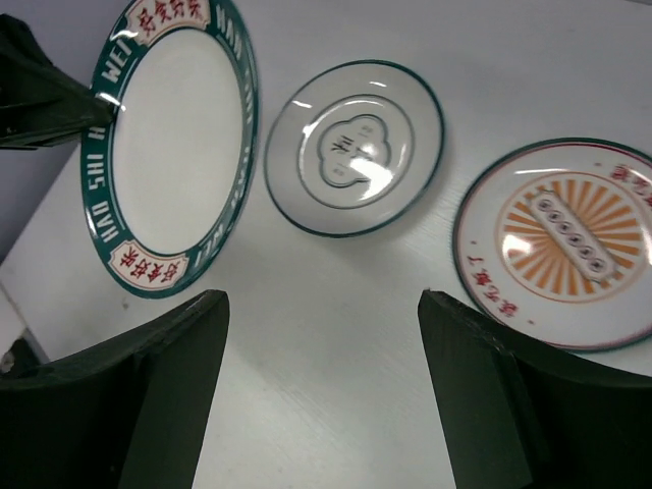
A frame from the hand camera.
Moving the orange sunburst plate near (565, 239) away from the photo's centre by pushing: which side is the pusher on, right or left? Left
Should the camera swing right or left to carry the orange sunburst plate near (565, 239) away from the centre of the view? Left
